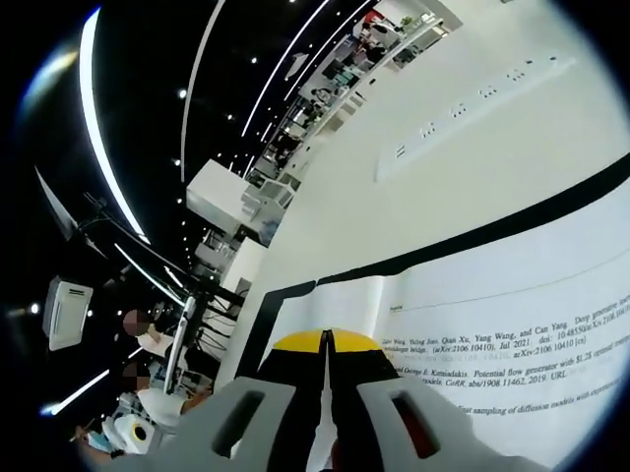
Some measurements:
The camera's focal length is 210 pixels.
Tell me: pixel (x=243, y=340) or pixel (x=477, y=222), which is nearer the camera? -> Pixel (x=477, y=222) is nearer the lens.
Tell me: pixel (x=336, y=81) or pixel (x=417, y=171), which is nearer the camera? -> Pixel (x=417, y=171) is nearer the lens.
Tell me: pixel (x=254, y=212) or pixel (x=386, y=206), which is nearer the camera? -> Pixel (x=386, y=206) is nearer the lens.
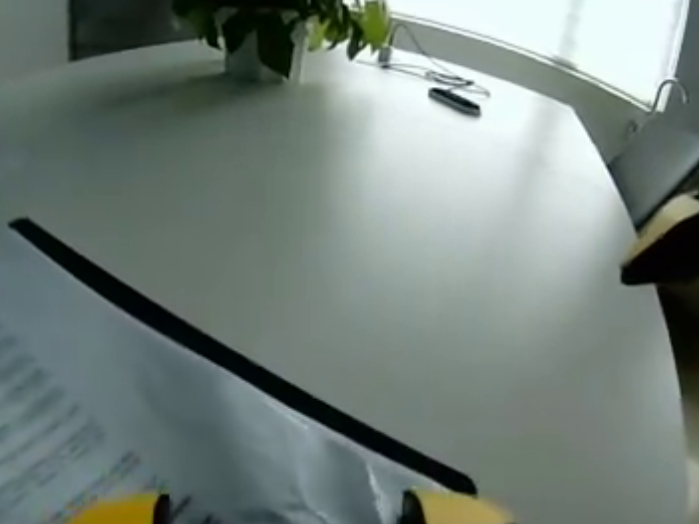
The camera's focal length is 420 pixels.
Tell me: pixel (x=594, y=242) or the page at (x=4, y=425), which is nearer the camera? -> The page at (x=4, y=425) is nearer the lens.
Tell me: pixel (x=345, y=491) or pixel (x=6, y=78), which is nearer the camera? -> Pixel (x=345, y=491) is nearer the lens.
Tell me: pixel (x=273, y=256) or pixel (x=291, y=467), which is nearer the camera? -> Pixel (x=291, y=467) is nearer the lens.
